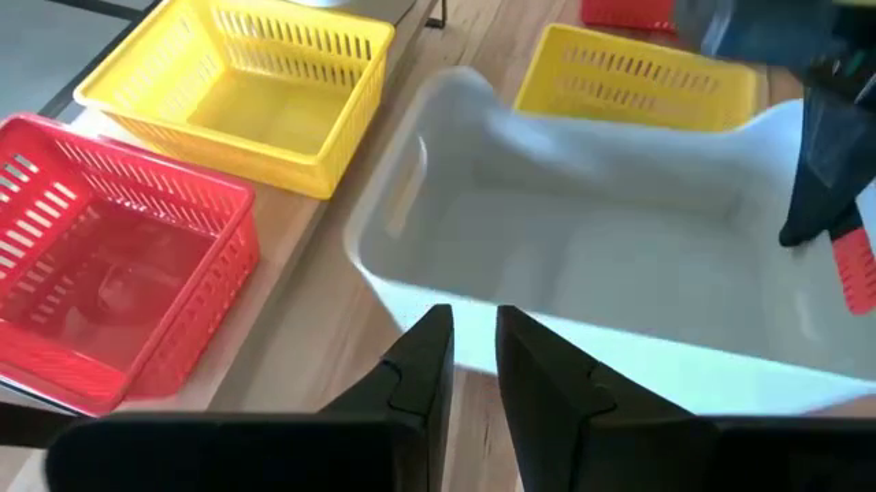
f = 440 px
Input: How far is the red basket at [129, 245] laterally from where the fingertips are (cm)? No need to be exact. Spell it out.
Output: left: twenty-two centimetres
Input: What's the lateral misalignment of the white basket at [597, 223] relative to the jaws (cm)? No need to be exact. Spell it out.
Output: right: ten centimetres
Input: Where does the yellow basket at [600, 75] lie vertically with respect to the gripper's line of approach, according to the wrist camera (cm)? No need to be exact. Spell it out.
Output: up: seven centimetres
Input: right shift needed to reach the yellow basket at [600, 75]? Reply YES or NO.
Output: YES
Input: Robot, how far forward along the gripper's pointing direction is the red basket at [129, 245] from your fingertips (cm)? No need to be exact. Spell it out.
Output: nineteen centimetres
